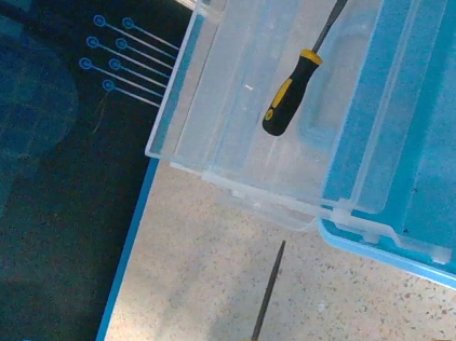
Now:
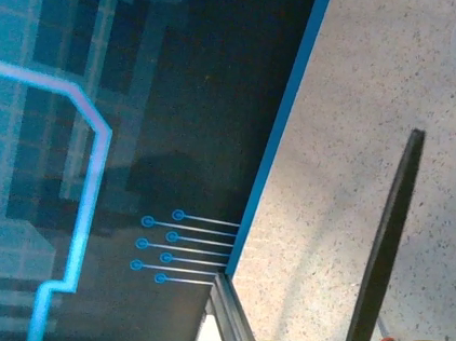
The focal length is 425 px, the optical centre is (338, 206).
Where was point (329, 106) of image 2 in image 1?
[163, 229]
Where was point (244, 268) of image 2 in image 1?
out of view
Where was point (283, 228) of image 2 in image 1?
[131, 336]
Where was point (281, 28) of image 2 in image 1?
[125, 170]
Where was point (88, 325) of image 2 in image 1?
out of view
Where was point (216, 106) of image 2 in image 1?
[65, 239]
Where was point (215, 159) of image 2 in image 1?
[65, 286]
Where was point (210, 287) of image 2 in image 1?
out of view
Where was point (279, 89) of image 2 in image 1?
[126, 219]
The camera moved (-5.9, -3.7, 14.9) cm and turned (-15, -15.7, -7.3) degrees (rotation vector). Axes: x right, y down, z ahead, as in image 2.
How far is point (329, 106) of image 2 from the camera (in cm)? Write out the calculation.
Match in image 1: (163, 229)
Lens distortion: small
Without the rotation = (163, 229) rotated by (15, 15.7, 7.3) degrees = (291, 104)
Parallax in x = 291 - 329 = -38 px
Pixels from centre = 291 - 338 = -47 px
Depth = (focal length * move right - pixels from centre * move ahead) / parallax = (425 * (-5.9) - (-47) * 14.9) / (-38) = (-2507.5 - (-700.3)) / (-38) = -1807.2 / (-38) = 47.6 cm
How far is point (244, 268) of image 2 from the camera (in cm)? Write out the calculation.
Match in image 1: out of view, so can't triangulate
Estimated depth ~ 59.1 cm
